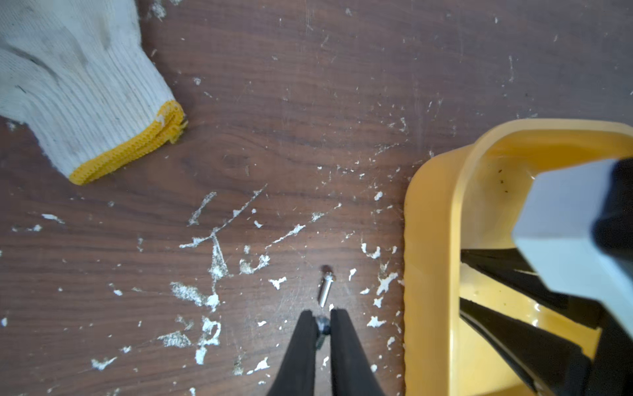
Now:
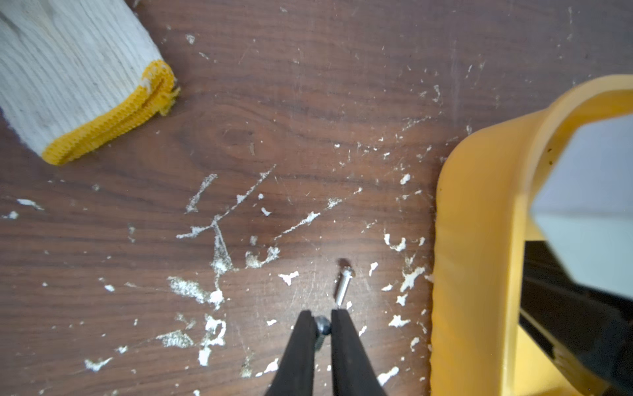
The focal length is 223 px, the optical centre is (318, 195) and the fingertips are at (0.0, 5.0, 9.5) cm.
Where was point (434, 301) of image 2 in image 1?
[405, 303]
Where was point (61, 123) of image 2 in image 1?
[87, 150]
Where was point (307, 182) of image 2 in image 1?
[294, 199]
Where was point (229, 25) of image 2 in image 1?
[229, 70]
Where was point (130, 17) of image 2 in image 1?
[149, 66]
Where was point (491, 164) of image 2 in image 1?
[439, 184]
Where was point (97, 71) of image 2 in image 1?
[119, 108]
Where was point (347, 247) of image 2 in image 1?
[329, 255]
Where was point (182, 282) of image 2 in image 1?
[183, 287]
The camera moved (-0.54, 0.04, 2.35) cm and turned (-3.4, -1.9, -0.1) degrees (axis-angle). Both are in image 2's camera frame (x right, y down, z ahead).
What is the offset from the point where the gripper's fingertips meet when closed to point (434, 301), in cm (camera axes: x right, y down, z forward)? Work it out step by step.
Same point in image 1: (405, 303)
Lens distortion: small
With the camera's turn undone = (405, 303) rotated by (3.4, 1.9, 0.1) degrees = (411, 289)
Parallax in x = 411 - 434 = -23 px
Pixels from centre = 411 - 318 = 93 px
Depth = (focal length * move right - pixels from centre * move ahead) / parallax = (223 * (-0.54) - 93 * 2.35) / (-23) = (-120.42 - 218.55) / (-23) = -338.97 / (-23) = 14.7 cm
Right of the camera: about 7.6 cm
Down from the camera: about 6.5 cm
From the fingertips = (right, down, depth) - fingertips = (7.6, 6.5, 14.7) - (0.0, 5.0, 9.5) = (7.6, 1.5, 5.2) cm
Between the fingers? no
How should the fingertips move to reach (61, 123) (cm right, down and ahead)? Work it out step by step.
Same point in image 1: (87, 150)
Lens distortion: small
With the camera's turn undone = (87, 150) rotated by (3.4, 1.9, 0.1) degrees = (99, 137)
Parallax in x = 99 - 61 = 38 px
Pixels from centre = 99 - 318 = -219 px
Depth = (focal length * move right - pixels from centre * move ahead) / parallax = (223 * (-0.54) - (-219) * 2.35) / 38 = (-120.42 - (-514.65)) / 38 = 394.23 / 38 = 10.4 cm
Right of the camera: about -12.1 cm
Down from the camera: about -3.2 cm
From the fingertips = (right, down, depth) - fingertips = (-12.1, -3.2, 10.4) - (0.0, 5.0, 9.5) = (-12.1, -8.2, 0.9) cm
Between the fingers? no
